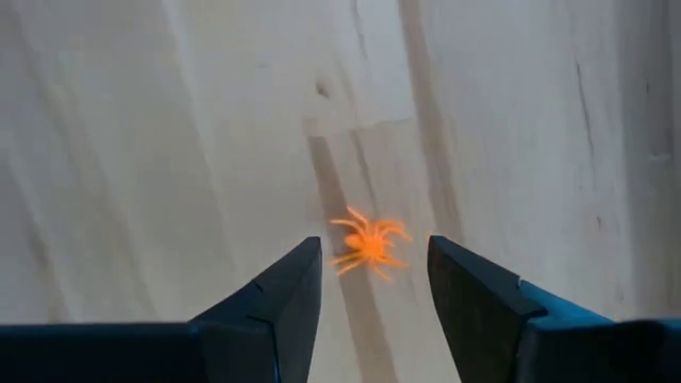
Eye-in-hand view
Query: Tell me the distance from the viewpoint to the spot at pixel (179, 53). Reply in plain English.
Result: From where the picture was taken, the spot at pixel (179, 53) is about 0.13 m away.
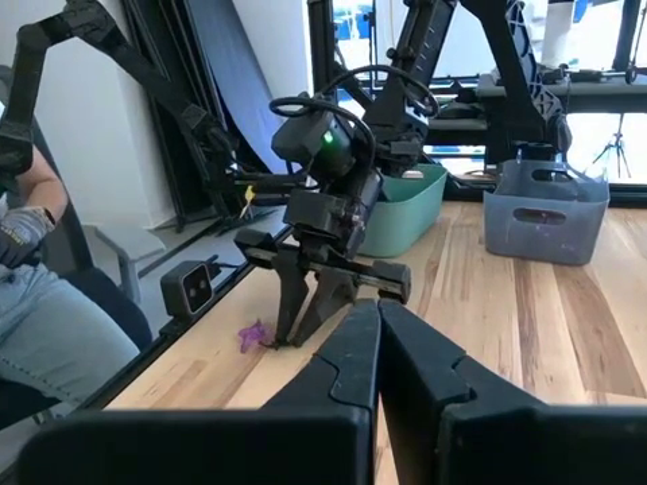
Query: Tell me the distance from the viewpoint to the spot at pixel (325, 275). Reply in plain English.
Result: From where the picture was taken, the spot at pixel (325, 275) is about 0.42 m away.
